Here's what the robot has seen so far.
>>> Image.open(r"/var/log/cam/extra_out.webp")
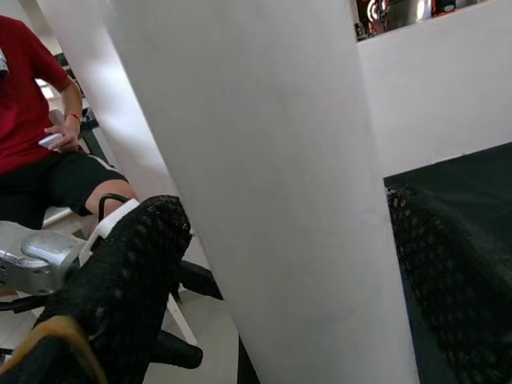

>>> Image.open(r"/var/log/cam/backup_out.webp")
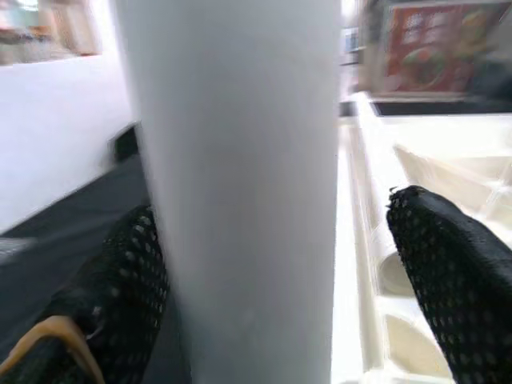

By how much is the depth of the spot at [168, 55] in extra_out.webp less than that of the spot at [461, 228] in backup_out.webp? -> 2.6 cm
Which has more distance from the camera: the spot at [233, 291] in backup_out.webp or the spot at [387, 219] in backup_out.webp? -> The spot at [387, 219] in backup_out.webp
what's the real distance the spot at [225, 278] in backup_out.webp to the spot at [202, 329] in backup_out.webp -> 1.5 cm
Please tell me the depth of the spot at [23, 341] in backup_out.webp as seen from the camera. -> 5.4 cm
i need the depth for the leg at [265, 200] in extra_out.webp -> 4.9 cm
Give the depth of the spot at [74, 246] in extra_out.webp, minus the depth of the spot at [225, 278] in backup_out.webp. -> 24.1 cm
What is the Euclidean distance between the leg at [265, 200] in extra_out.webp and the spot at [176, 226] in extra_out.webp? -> 5.0 cm
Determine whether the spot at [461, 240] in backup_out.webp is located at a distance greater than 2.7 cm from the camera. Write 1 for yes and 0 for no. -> 1
